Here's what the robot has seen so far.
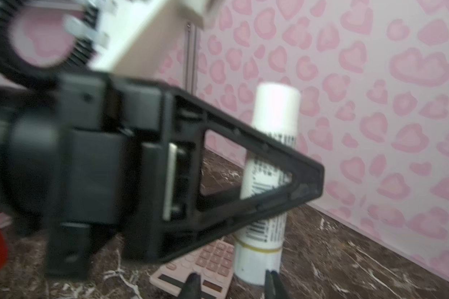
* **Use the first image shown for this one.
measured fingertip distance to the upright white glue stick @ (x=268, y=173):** 0.04 metres
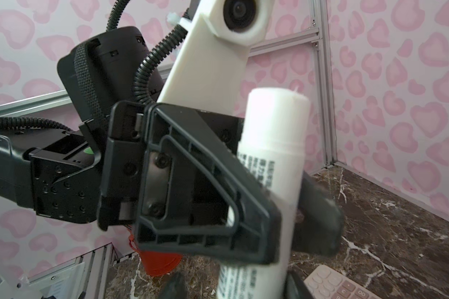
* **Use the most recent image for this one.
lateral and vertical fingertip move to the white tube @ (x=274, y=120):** right: 0.02 metres, up: 0.05 metres
